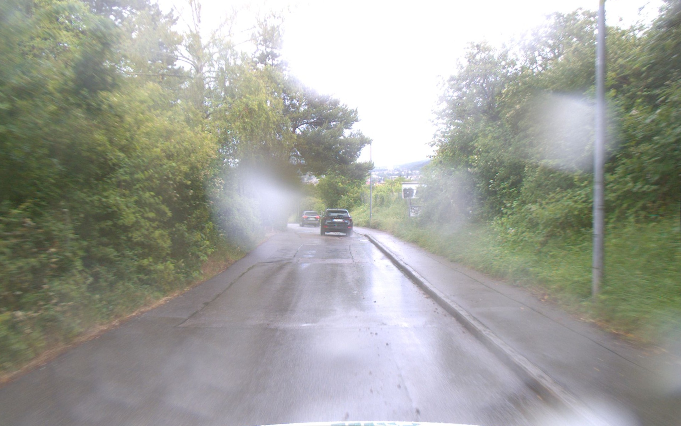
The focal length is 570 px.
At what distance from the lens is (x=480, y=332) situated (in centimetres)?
695

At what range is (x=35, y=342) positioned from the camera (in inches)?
224

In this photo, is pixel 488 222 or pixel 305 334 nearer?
pixel 305 334

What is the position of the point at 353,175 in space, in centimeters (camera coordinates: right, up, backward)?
(51, 221, -3912)

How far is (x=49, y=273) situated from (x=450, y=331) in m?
4.89

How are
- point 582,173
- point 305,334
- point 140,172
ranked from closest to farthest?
point 305,334
point 140,172
point 582,173

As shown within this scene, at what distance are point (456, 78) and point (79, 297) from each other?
47.2ft

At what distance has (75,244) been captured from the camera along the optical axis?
7.30 metres

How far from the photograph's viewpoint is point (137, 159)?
9342 mm

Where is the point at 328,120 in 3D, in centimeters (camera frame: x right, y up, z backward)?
(-117, 565, -3816)

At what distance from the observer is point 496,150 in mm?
16166

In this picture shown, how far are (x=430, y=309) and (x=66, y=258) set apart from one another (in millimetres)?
5207

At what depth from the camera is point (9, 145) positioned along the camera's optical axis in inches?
231

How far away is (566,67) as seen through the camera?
47.1ft

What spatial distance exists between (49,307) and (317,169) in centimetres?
3164

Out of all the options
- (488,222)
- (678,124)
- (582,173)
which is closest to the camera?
(678,124)

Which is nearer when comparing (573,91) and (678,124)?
(678,124)

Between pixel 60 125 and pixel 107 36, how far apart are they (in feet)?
3.81

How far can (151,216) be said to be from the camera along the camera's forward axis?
923 centimetres

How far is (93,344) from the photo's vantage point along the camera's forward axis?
6.74m

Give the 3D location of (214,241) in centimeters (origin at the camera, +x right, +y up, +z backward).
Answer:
(-334, -78, -1452)

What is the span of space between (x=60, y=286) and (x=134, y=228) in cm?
284

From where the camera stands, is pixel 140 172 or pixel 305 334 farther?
pixel 140 172
